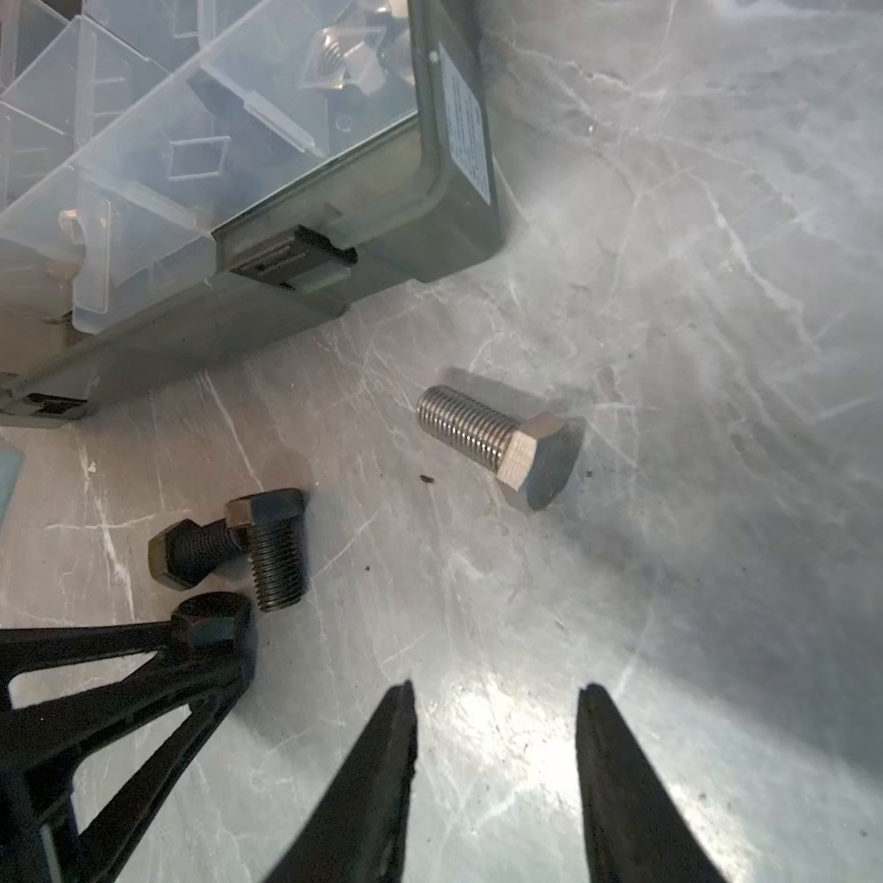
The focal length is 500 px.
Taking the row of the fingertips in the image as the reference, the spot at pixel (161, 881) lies below it.
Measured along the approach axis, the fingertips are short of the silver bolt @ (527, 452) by 5 cm.
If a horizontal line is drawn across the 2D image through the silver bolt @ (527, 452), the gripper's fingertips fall below it.
